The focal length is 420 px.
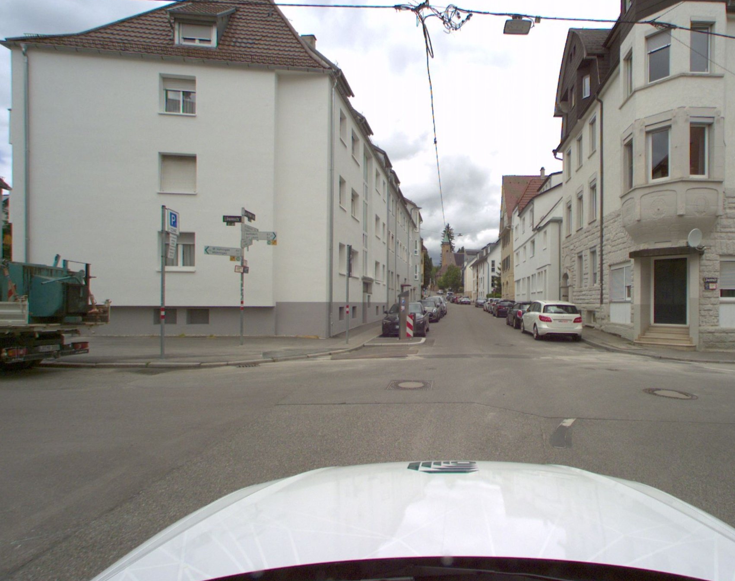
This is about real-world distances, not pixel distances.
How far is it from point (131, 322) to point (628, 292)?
732 inches

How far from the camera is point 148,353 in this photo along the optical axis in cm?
1213

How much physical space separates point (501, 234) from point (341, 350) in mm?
48575

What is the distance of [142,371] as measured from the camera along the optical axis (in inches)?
389

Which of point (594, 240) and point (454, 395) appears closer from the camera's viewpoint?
point (454, 395)

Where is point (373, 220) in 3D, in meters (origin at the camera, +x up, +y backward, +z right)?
(3.96, -24.63, 0.53)

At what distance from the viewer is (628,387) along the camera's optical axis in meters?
6.77

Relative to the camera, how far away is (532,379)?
7.46m

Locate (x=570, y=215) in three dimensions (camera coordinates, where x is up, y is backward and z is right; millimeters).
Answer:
(4452, -23476, 12166)

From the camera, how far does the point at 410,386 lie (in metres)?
7.10

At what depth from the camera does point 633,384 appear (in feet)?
23.0

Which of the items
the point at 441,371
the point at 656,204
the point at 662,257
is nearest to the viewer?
the point at 441,371

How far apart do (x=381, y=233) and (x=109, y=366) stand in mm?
18486

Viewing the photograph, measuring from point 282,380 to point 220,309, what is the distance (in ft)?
30.5

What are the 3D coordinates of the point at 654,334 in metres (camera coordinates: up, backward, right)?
(-1.49, -13.17, 10.05)

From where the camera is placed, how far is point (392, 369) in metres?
8.94

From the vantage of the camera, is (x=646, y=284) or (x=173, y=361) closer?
(x=173, y=361)

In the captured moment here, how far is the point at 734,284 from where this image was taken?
12.1 metres

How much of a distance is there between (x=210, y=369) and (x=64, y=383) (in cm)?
242

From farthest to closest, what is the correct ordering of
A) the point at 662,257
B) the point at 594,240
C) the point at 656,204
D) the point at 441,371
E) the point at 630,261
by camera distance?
the point at 594,240, the point at 630,261, the point at 662,257, the point at 656,204, the point at 441,371

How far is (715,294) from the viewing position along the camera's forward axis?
12099 mm

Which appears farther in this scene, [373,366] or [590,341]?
[590,341]

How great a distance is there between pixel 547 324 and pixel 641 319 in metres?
3.23
